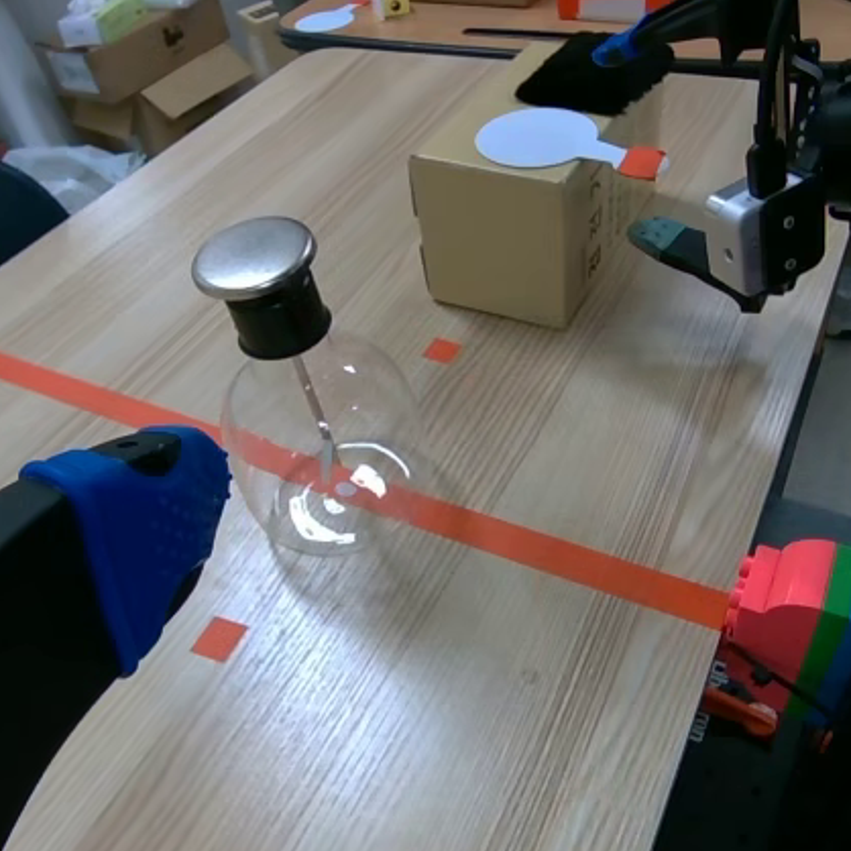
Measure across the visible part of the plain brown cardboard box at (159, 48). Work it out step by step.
Real span ≈ 48.7 cm
Opposite edges: (53, 82), (224, 28)
Apparent span = √((224 - 53)² + (82 - 28)²) = 179 px
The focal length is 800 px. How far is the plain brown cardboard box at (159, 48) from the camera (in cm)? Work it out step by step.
Distance from the camera = focal length × real span / apparent span = 800 × 48.7 / 179 = 217.7 cm
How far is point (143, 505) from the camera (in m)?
0.094
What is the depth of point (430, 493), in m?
0.419
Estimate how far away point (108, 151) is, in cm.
223.1
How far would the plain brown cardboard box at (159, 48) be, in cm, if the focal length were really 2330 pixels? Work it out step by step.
Distance from the camera = focal length × real span / apparent span = 2330 × 48.7 / 179 = 633.9 cm
